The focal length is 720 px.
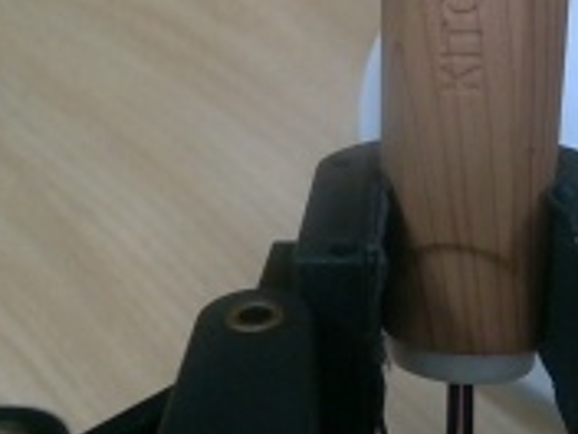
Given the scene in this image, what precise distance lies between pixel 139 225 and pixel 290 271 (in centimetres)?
15.2

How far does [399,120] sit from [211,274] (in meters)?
0.14

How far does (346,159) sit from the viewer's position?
0.10 meters

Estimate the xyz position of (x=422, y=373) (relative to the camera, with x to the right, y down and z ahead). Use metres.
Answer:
(0.018, 0.021, 0.094)

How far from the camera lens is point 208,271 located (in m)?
0.22

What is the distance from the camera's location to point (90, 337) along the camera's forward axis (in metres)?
0.21

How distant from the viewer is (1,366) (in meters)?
0.21

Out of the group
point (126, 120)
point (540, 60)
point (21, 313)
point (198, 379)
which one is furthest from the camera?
point (126, 120)

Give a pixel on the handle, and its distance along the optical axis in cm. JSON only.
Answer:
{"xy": [477, 27], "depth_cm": 8.3}

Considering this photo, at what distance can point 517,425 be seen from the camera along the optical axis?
18.9cm

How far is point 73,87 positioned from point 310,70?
0.08 metres

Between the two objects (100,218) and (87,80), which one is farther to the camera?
(87,80)

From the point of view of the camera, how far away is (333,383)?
0.08m

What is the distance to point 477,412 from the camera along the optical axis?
19.2 centimetres

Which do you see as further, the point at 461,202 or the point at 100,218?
the point at 100,218

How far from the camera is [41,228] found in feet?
0.76

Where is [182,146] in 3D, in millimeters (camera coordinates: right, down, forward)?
(-34, -24, 242)

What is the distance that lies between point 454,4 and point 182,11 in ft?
0.68
